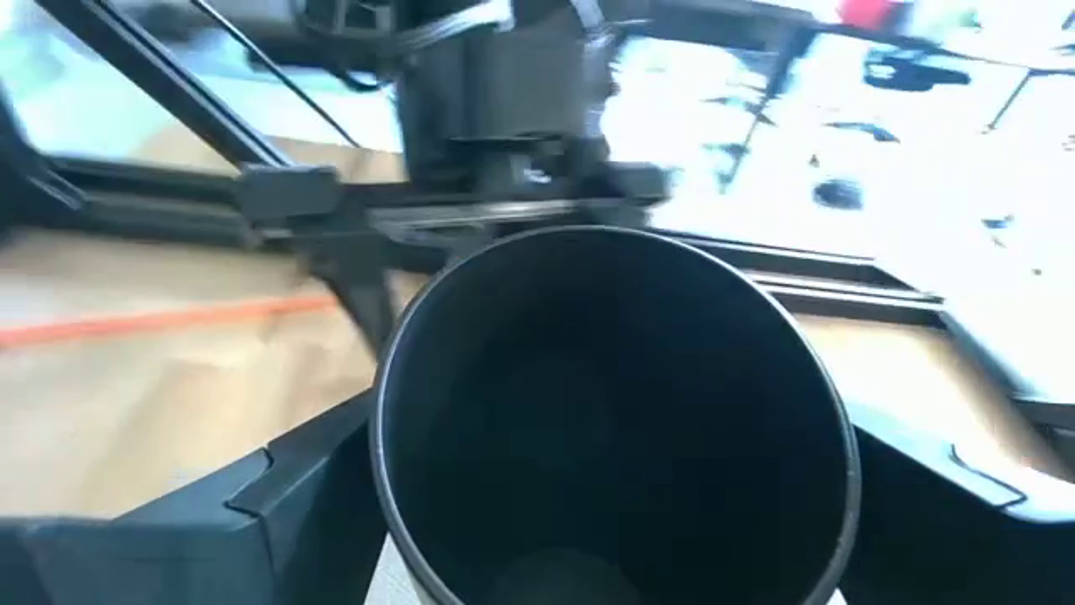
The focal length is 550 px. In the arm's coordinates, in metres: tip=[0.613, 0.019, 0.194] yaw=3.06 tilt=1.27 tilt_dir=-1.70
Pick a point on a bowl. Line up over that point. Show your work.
Bowl: pixel (613, 419)
Going straight down, the gripper lands at: (555, 543)
Error right in the picture ≈ 0.008 m
Error up in the picture ≈ 0.011 m
Picture right, in the arm's axes = (cos(yaw), sin(yaw)) = (cos(3.06), sin(3.06)) = (-0.997, 0.082)
Picture up, in the arm's axes = (-sin(yaw), cos(yaw)) = (-0.082, -0.997)
Move = error right × picture right + error up × picture up = 0.008 × (-0.997, 0.082) + 0.011 × (-0.082, -0.997) = (-0.009, -0.010) m
Target = tip + move = (0.613, 0.019) + (-0.009, -0.010) = (0.604, 0.009) m
Length of the move = √((-0.009)² + (-0.010)²) = 0.013 m
Lined up already (within 0.02 m)? 0.013 < 0.02, so yes
